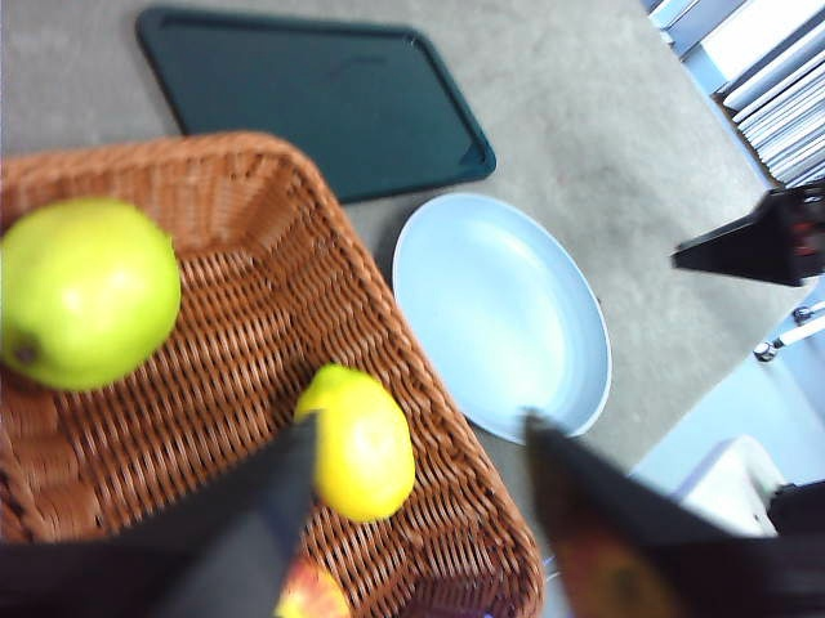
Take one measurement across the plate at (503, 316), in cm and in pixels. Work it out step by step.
Physical size ≈ 20.6 cm
Edge pixels: (434, 197), (577, 434)
Size in pixels = √((577 − 434)² + (434 − 197)²) = 277 px
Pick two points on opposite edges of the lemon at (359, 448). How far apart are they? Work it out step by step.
Physical size ≈ 7.9 cm
Edge pixels: (331, 363), (383, 518)
Size in pixels = √((383 − 331)² + (518 − 363)²) = 163 px
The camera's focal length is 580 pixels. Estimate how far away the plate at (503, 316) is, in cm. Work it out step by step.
Depth = focal length × physical size ÷ size in pixels = 580 × 20.6 ÷ 277 = 43.1 cm
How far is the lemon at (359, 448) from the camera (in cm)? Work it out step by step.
Depth = focal length × physical size ÷ size in pixels = 580 × 7.9 ÷ 163 = 28.1 cm
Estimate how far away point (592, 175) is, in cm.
63.1
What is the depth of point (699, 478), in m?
0.505
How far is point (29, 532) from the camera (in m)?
0.207
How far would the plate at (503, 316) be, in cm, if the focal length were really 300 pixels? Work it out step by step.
Depth = focal length × physical size ÷ size in pixels = 300 × 20.6 ÷ 277 = 22.3 cm
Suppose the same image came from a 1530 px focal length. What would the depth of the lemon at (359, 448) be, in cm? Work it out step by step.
Depth = focal length × physical size ÷ size in pixels = 1530 × 7.9 ÷ 163 = 74.2 cm
